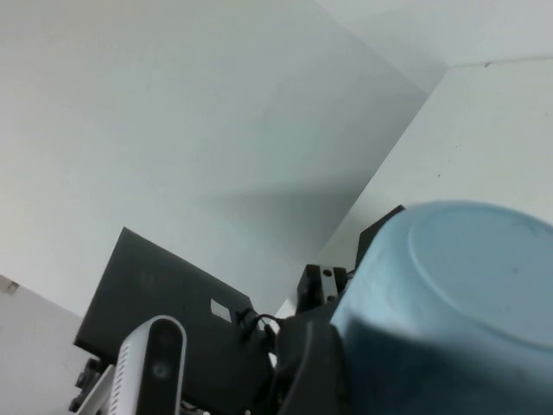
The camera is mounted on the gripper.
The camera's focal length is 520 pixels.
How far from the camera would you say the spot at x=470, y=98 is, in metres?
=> Somewhere near 0.979 m.
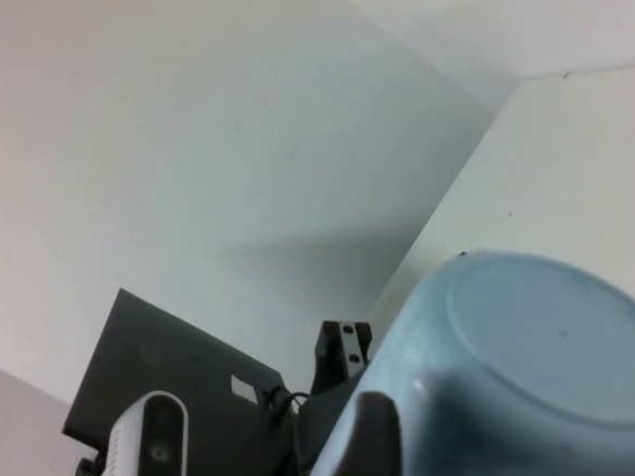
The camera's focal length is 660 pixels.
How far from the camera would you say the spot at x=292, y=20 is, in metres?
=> Somewhere near 1.134 m.
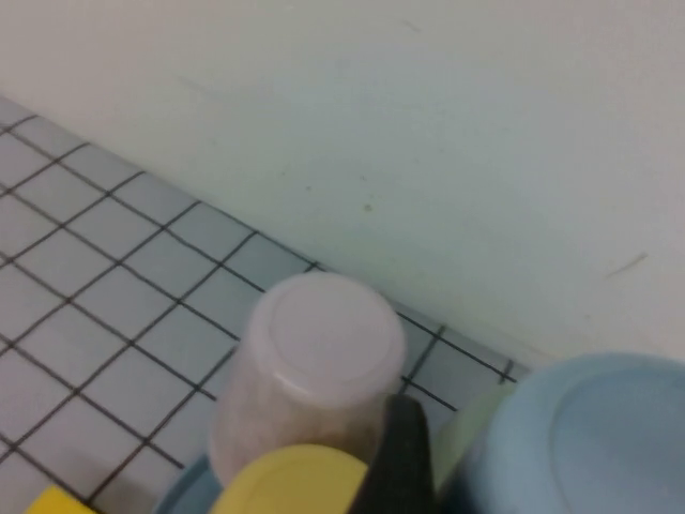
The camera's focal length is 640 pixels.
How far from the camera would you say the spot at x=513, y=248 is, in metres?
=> Somewhere near 0.341 m.
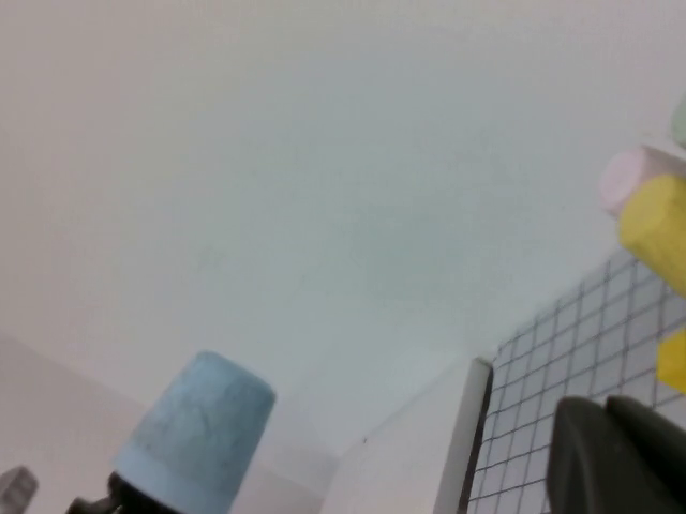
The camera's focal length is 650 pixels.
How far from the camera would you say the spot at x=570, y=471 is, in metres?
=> Somewhere near 0.096 m.
